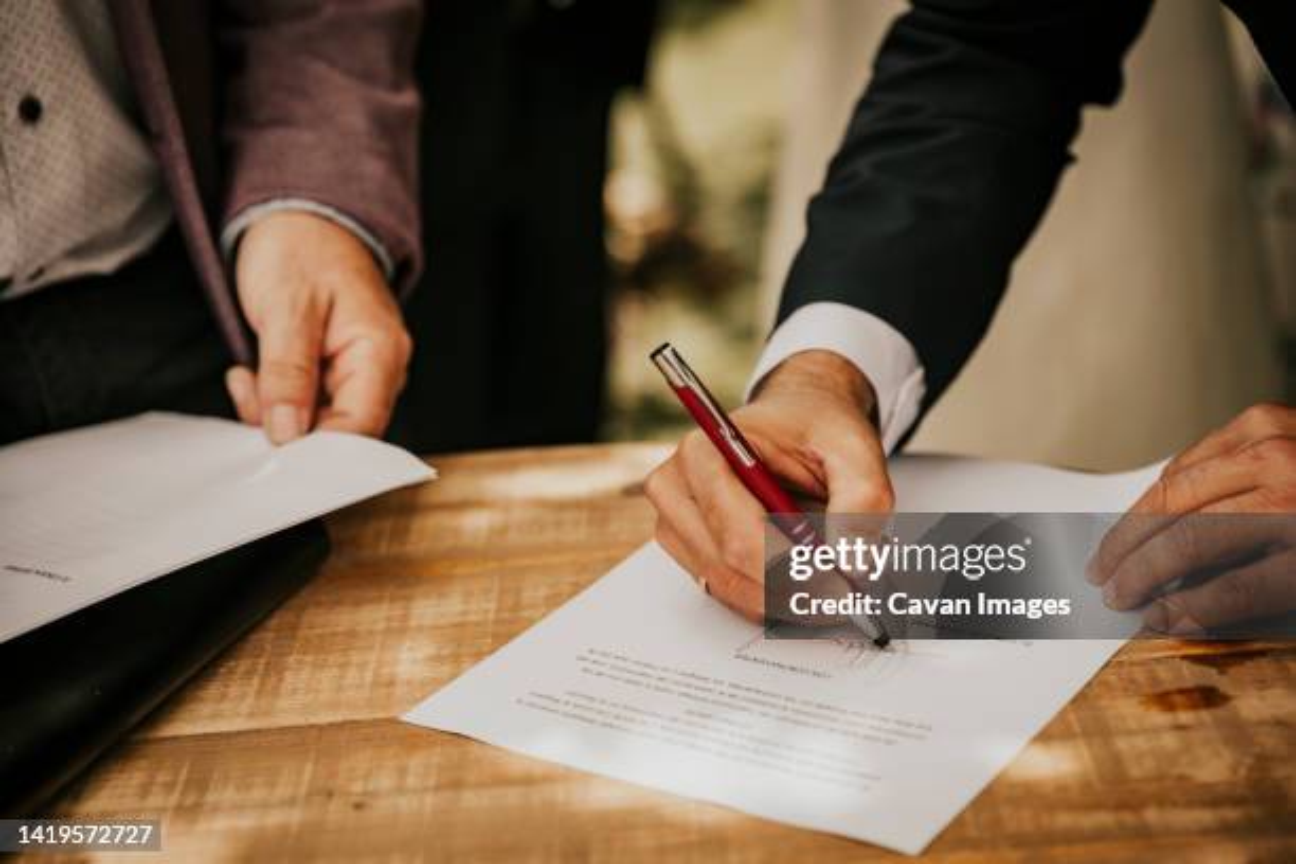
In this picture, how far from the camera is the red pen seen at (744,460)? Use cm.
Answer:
71.2 cm.
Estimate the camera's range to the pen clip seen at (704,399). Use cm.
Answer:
71.6 cm.
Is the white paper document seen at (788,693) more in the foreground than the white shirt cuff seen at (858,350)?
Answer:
Yes.
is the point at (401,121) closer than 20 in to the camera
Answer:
No.
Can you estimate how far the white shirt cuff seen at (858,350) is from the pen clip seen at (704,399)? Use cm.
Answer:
13.5 cm.
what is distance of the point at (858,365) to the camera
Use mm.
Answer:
827 mm.
